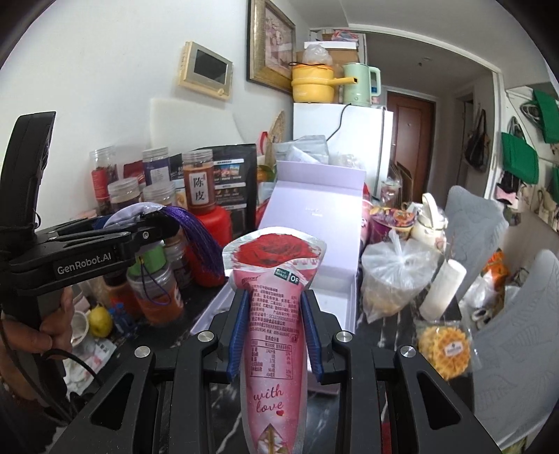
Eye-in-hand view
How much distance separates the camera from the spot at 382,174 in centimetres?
94.5 cm
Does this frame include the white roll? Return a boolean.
true
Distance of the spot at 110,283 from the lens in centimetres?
28.8 cm
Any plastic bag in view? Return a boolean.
true
